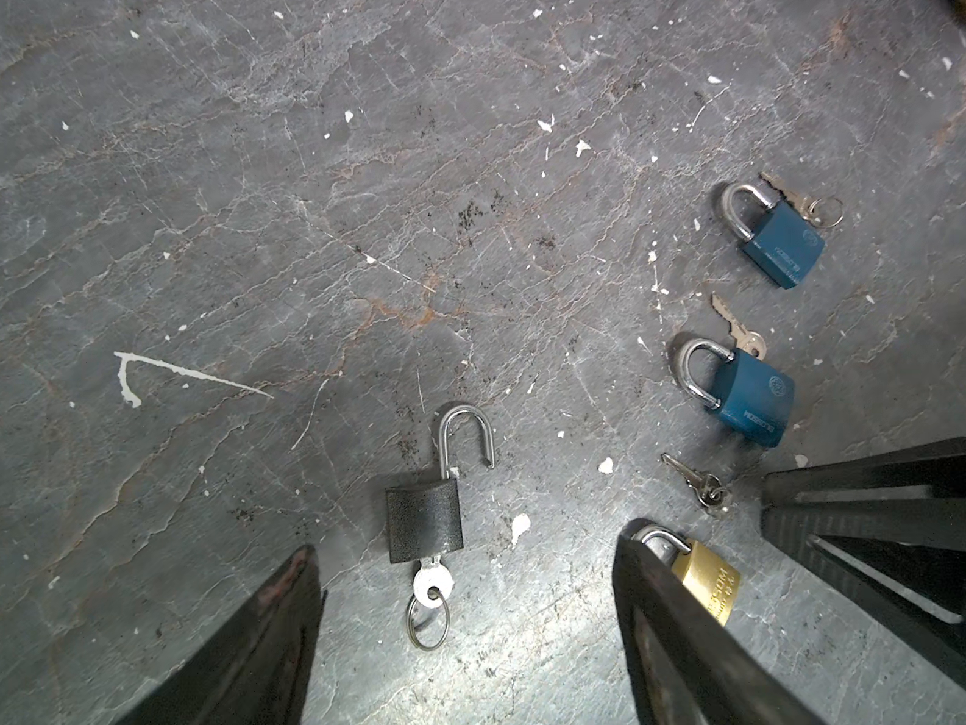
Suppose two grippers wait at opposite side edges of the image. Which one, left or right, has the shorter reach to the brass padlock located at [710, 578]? right
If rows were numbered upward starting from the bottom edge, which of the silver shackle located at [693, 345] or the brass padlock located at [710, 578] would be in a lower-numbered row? the brass padlock
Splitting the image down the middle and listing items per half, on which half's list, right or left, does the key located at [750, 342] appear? right
